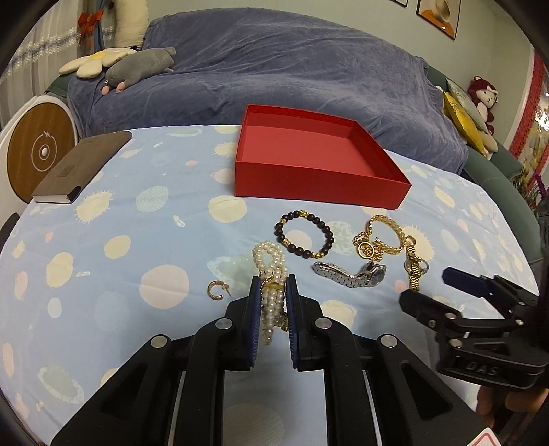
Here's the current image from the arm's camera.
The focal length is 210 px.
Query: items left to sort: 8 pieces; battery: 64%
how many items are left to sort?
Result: there are 8 pieces left to sort.
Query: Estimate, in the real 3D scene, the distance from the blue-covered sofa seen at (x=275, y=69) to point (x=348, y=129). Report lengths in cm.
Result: 80.8 cm
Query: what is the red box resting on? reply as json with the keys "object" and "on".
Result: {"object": "red box", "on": "table with a spotted tablecloth"}
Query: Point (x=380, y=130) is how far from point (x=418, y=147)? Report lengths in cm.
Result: 24.4 cm
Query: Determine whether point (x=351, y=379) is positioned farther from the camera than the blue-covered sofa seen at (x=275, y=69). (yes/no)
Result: No
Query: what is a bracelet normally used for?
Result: wearing on the wrist as jewelry
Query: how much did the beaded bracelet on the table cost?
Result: i can't tell what the bracelet cost from a photo.
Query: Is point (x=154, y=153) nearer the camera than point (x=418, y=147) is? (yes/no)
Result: Yes
